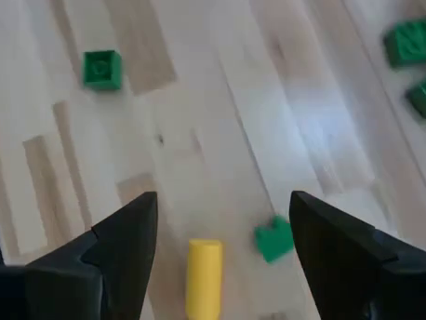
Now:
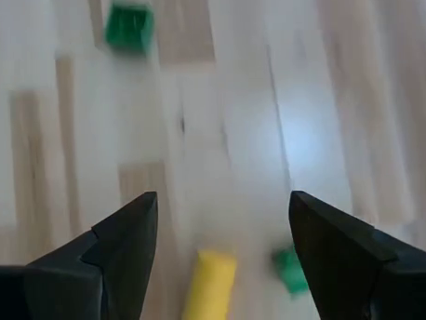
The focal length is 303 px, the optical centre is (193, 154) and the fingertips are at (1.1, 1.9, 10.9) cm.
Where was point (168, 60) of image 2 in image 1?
[140, 88]
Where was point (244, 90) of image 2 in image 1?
[206, 101]
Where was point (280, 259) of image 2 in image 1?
[257, 235]
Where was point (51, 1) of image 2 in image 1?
[40, 62]
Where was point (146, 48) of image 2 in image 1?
[119, 84]
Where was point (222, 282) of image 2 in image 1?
[210, 263]
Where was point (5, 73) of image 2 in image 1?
[17, 127]
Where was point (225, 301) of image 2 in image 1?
[218, 280]
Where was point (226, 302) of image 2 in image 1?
[219, 281]
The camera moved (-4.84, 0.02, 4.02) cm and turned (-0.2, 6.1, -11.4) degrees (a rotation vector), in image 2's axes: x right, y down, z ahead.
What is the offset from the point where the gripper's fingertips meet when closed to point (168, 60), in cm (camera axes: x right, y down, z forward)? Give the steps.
Match in image 1: (140, 88)
Lens distortion: small
Without the rotation = (140, 88) rotated by (0.2, -6.1, 11.4) degrees = (121, 73)
Shift in x = 121 - 168 = -47 px
Pixels from centre = 121 - 193 = -72 px
Depth = (focal length · move right - pixels from centre · move ahead) / shift = (303 · (-4.84) - (-72) · 4.02) / (-47) = (-1466.52 - (-289.44)) / (-47) = -1177.08 / (-47) = 25.0 cm
Right of the camera = (x - centre x) · depth / focal length = (168 - 193) · 25.0 / 303 = -2.1 cm
Down from the camera = (y - centre y) · depth / focal length = (60 - 154) · 25.0 / 303 = -7.8 cm
Offset = (right, down, depth) - fingertips = (-2.1, -7.8, 25.0) - (1.1, 1.9, 10.9) = (-3.2, -9.7, 14.1) cm
Between the fingers? no
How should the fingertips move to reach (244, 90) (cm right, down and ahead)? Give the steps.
Match in image 1: (206, 101)
Lens distortion: small
Without the rotation = (206, 101) rotated by (0.2, -6.1, 11.4) degrees = (184, 100)
Shift in x = 184 - 244 = -60 px
Pixels from centre = 184 - 193 = -9 px
Depth = (focal length · move right - pixels from centre · move ahead) / shift = (303 · (-4.84) - (-9) · 4.02) / (-60) = (-1466.52 - (-36.18)) / (-60) = -1430.34 / (-60) = 23.8 cm
Right of the camera = (x - centre x) · depth / focal length = (244 - 193) · 23.8 / 303 = 4.0 cm
Down from the camera = (y - centre y) · depth / focal length = (90 - 154) · 23.8 / 303 = -5.0 cm
Offset = (right, down, depth) - fingertips = (4.0, -5.0, 23.8) - (1.1, 1.9, 10.9) = (2.9, -6.9, 12.9) cm
Between the fingers? no
